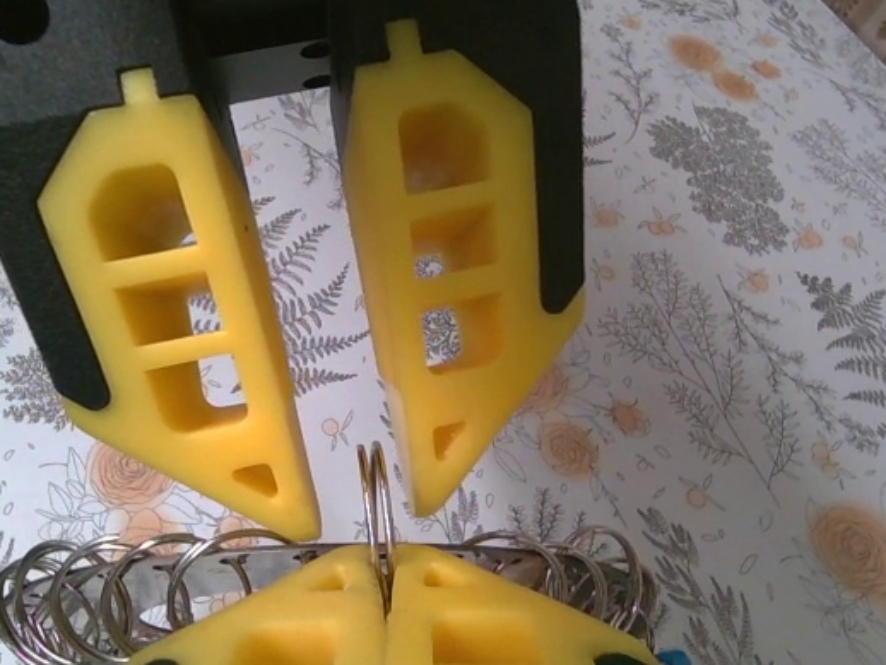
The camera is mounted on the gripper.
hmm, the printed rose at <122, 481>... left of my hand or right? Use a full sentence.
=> To reach the printed rose at <122, 481>, the hand has to go left.
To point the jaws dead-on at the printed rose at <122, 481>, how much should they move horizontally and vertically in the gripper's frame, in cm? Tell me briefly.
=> It's 11.3 centimetres to the left and 11.7 centimetres down.
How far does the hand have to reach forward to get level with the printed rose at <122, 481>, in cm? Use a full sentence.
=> The along-axis distance from the fingertips to the printed rose at <122, 481> works out to 17.1 centimetres.
